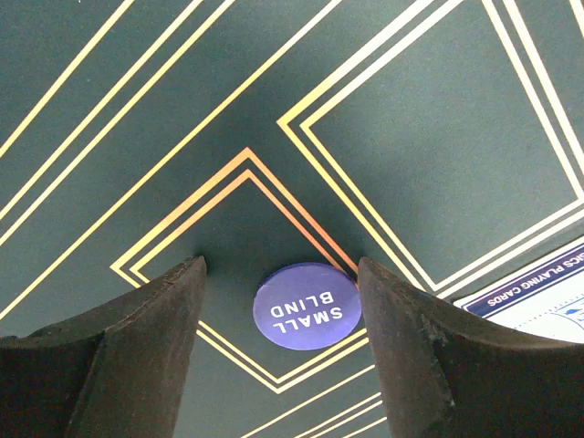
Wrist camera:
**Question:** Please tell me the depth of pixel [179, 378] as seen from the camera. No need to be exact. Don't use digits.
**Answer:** twelve centimetres

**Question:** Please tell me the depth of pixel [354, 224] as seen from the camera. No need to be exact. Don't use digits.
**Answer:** fourteen centimetres

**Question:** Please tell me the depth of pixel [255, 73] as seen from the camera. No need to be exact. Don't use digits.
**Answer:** twelve centimetres

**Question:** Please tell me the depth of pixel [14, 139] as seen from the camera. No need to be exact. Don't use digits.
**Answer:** twelve centimetres

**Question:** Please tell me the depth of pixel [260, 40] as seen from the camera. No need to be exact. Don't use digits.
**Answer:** eleven centimetres

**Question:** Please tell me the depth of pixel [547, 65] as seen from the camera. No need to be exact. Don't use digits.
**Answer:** twelve centimetres

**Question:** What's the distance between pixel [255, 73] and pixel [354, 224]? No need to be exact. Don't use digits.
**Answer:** seven centimetres

